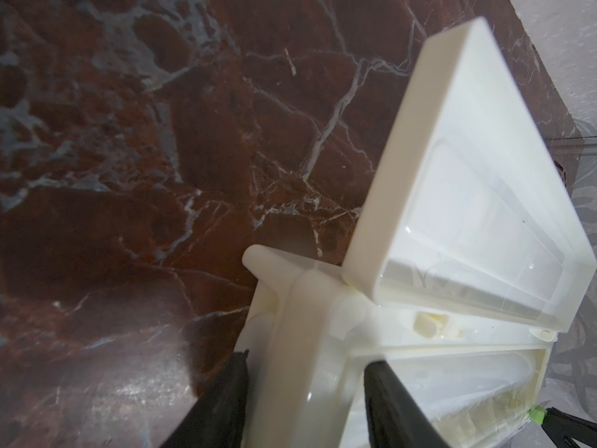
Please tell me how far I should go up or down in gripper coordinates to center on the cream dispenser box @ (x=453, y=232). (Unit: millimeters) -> up by 30 millimeters
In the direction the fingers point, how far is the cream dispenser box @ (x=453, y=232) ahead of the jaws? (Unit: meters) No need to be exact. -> ~0.04 meters
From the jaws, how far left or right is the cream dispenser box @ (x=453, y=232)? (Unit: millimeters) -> right by 70 millimeters
